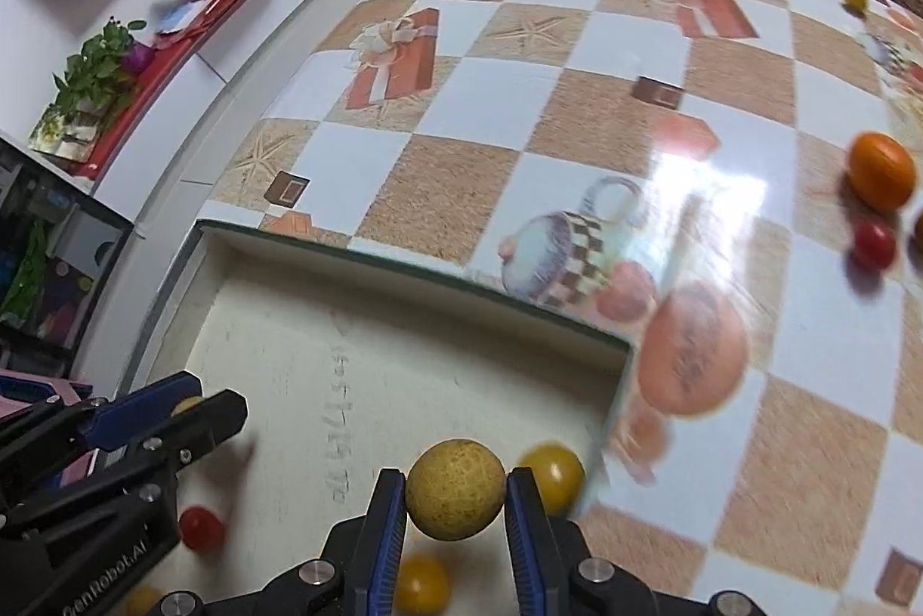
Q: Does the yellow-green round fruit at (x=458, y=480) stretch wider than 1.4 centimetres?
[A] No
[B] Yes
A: B
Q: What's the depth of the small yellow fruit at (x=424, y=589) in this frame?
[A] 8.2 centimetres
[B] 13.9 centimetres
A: B
